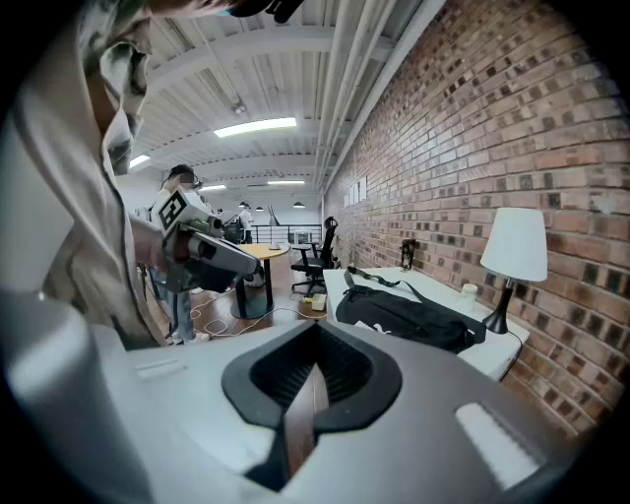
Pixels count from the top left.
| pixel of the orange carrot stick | No orange carrot stick visible. |
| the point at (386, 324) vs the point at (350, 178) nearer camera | point at (386, 324) |
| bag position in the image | (404, 320) |
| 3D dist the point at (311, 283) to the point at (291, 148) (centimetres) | 347 |
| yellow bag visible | NO. |
